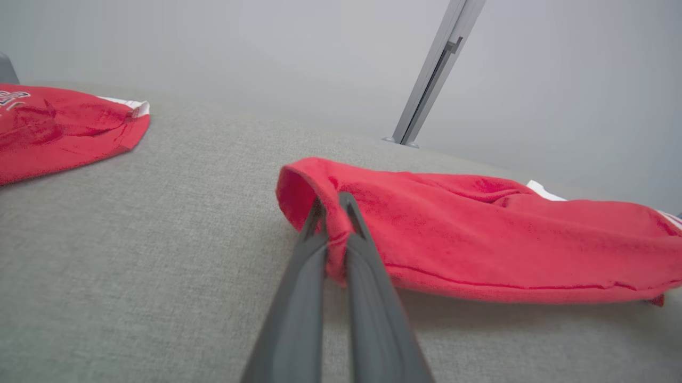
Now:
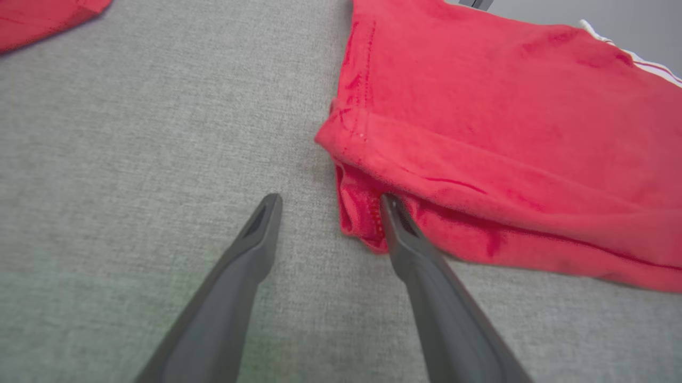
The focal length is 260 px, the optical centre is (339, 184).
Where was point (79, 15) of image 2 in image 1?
[117, 150]
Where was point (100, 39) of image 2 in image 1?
[131, 166]
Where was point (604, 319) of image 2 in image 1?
[474, 350]
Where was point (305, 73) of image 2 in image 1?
[270, 190]
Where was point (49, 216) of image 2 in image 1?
[85, 283]
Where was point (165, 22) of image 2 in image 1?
[177, 156]
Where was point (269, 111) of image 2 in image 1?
[245, 215]
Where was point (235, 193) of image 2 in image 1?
[218, 268]
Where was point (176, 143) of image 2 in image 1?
[180, 236]
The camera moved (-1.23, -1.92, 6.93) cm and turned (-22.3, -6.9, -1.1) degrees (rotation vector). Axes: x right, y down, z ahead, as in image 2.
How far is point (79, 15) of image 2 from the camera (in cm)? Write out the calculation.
In image 1: (117, 150)
Lens distortion: too large to triangulate
Depth: about 13.9 cm
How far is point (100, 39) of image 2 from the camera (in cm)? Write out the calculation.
In image 1: (131, 166)
Lens distortion: too large to triangulate
Depth: about 13.9 cm
